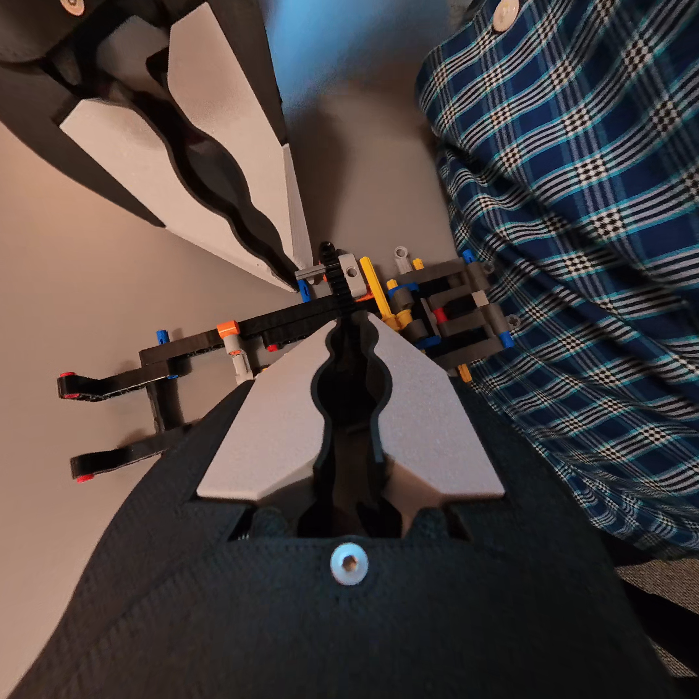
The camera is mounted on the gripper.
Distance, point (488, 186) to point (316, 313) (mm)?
About 104 mm.
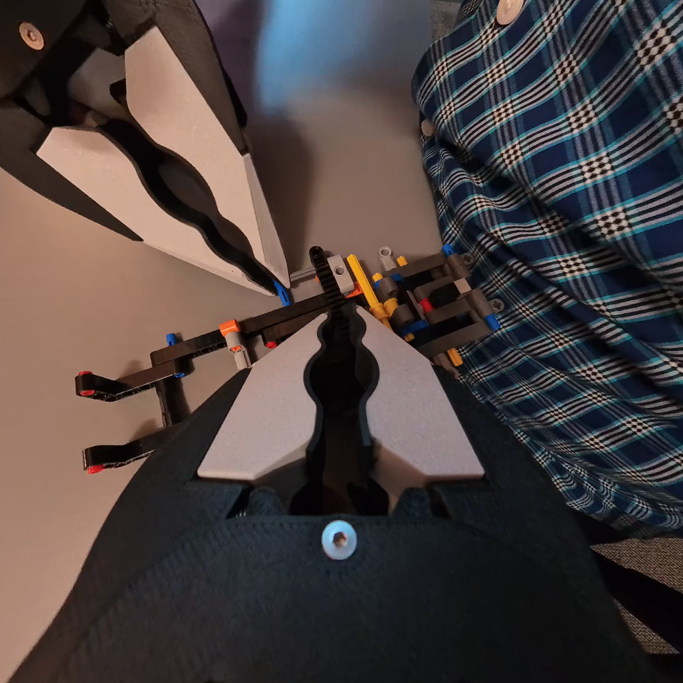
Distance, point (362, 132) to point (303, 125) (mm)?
About 45 mm.
